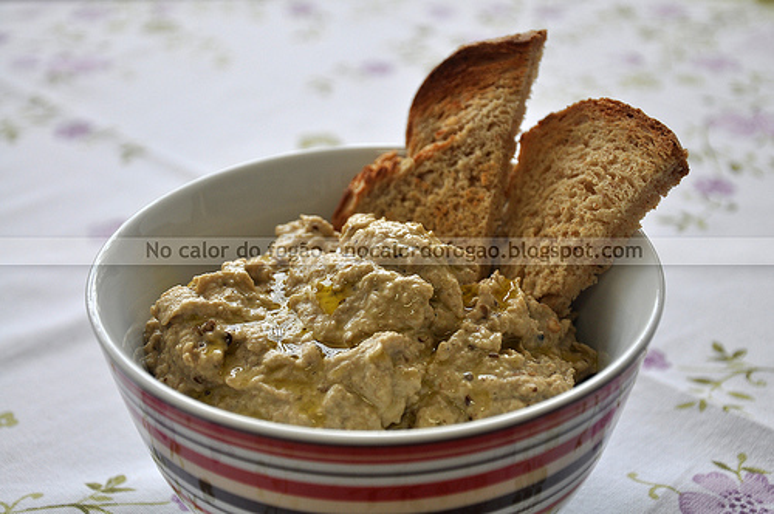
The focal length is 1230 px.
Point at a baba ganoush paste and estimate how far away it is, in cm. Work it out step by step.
Position in the image: (361, 332)
Endpoints: (147, 322), (593, 350)
Size in pixels = sqrt((593 - 147)^2 + (350 - 322)^2) = 447 px
Real size ≈ 9.7 cm
Distance from the camera = focal length * real size / size in pixels = 1230 * 9.7 / 447 = 26.7 cm
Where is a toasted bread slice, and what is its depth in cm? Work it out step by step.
Position in the image: (585, 189)
Endpoints: (522, 285), (640, 110)
Size in pixels = sqrt((640 - 522)^2 + (285 - 110)^2) = 211 px
Real size ≈ 5.2 cm
Distance from the camera = focal length * real size / size in pixels = 1230 * 5.2 / 211 = 30.3 cm
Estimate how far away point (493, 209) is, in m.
0.322
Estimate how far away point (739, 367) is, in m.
0.338
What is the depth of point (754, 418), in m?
0.316
